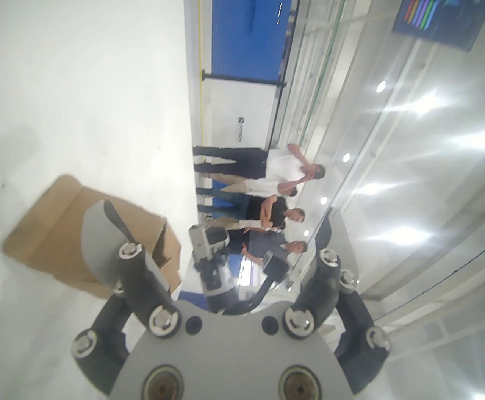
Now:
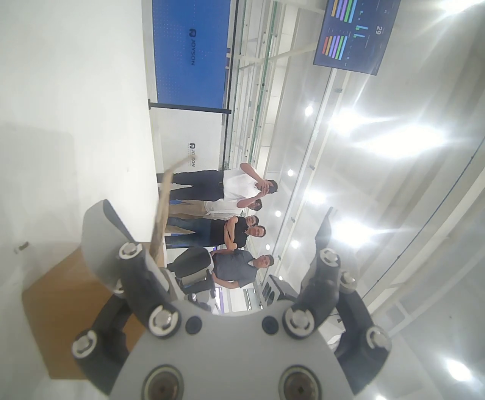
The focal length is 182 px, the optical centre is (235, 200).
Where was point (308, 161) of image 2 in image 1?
[369, 147]
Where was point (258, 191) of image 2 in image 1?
[303, 174]
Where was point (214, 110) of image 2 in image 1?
[268, 81]
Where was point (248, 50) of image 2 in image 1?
[317, 13]
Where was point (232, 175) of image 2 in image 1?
[277, 155]
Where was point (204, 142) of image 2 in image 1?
[254, 117]
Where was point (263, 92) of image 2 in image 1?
[328, 62]
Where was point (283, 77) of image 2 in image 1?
[355, 45]
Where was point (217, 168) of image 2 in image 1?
[263, 145]
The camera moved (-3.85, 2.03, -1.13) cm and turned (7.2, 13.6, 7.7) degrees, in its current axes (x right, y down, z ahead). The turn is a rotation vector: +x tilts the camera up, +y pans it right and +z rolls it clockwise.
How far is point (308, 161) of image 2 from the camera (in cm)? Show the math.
Match in image 1: (369, 147)
Lens distortion: small
With the camera's turn undone = (369, 147) rotated by (-7.2, -13.6, -7.7) degrees = (303, 164)
Disparity in x = 303 - 308 = -5 px, too small to triangulate
Depth by eye ~ 456.8 cm
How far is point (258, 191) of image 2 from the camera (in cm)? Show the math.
Match in image 1: (303, 174)
Lens distortion: small
With the camera's turn undone = (303, 174) rotated by (-7.2, -13.6, -7.7) degrees = (254, 192)
Disparity in x = 254 - 258 = -4 px, too small to triangulate
Depth by eye ~ 222.2 cm
